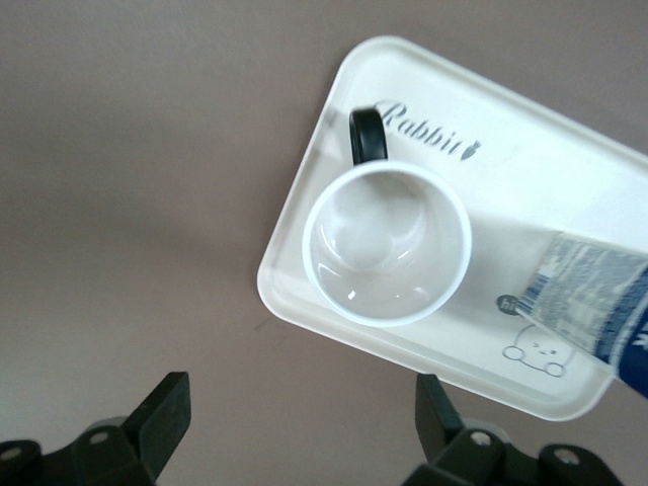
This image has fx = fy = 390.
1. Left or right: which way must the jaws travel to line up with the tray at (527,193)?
right
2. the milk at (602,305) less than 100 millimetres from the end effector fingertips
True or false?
false
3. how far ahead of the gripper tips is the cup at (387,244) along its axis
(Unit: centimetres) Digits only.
15
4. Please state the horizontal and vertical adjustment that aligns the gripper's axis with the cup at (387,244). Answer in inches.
2 right and 2 up
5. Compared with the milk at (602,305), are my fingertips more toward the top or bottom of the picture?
bottom
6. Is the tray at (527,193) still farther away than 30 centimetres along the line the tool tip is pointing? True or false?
false
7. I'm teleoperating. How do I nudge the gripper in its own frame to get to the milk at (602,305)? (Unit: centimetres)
17 right, 2 up and 7 forward
